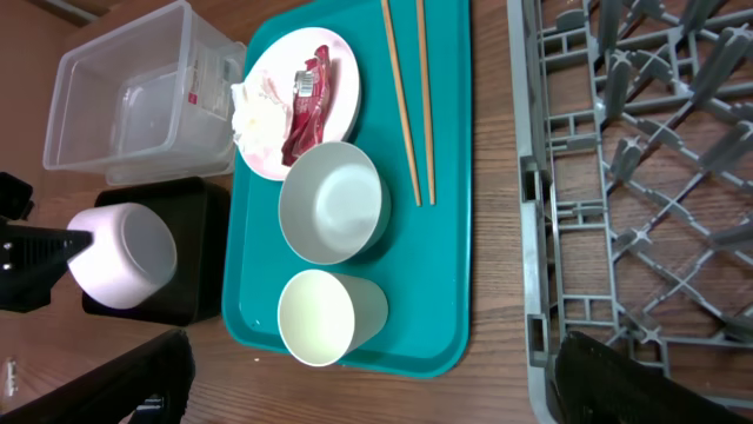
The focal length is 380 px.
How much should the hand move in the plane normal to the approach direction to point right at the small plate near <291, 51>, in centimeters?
In the wrist camera view, aligning the jaws with the small plate near <291, 51> takes a move of 10.4 cm to the left and 5.5 cm up.
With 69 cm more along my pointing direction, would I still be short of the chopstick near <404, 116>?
No.
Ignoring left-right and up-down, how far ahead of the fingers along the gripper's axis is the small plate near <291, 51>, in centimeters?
Only counting the approach direction, the small plate near <291, 51> is forward of the fingertip plane by 43.3 cm.
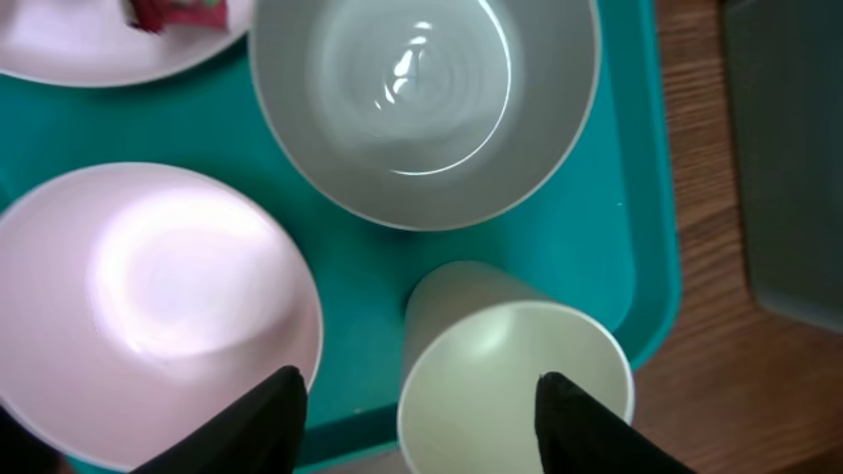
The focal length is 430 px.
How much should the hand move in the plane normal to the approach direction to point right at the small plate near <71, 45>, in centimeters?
In the wrist camera view, aligning the jaws with the small plate near <71, 45> takes a move of 13.5 cm to the left and 6.7 cm up.
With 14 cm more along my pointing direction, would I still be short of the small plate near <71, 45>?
No.
